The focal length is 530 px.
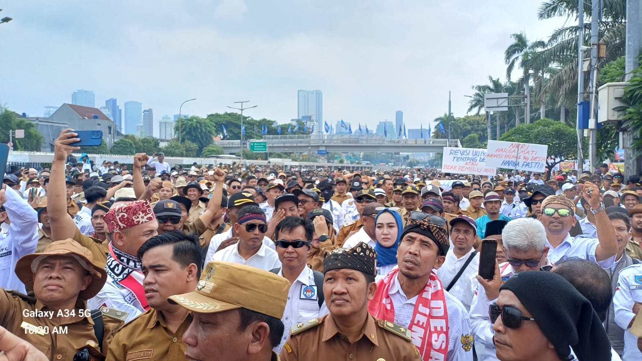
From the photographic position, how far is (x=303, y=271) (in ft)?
14.1

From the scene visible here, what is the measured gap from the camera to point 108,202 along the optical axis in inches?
304

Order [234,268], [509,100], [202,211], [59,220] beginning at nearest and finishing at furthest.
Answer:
[234,268] → [59,220] → [202,211] → [509,100]

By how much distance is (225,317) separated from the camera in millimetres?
2543

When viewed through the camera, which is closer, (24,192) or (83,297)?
(83,297)

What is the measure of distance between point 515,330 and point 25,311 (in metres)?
2.71

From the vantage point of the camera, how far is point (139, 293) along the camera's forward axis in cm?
375

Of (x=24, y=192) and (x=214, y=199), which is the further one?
(x=24, y=192)

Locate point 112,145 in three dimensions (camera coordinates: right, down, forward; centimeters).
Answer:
(-2784, -464, 7012)

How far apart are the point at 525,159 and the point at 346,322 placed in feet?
52.4

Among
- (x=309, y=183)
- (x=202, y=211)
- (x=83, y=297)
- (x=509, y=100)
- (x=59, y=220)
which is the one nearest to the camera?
(x=83, y=297)

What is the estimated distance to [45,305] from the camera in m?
3.13

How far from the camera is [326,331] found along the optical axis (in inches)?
124

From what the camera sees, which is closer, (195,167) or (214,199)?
(214,199)

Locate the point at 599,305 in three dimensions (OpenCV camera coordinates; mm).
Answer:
(1759, 792, 3314)

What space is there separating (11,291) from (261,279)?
164cm

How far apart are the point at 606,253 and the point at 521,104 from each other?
51.1 metres

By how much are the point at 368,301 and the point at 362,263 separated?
435 mm

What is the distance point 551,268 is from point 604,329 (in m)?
1.69

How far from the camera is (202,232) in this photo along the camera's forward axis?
276 inches

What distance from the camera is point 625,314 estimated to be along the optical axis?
4234 millimetres

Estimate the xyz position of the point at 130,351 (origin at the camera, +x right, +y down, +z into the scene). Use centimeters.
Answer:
(-107, 96, 296)

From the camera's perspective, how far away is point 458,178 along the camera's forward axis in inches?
1061
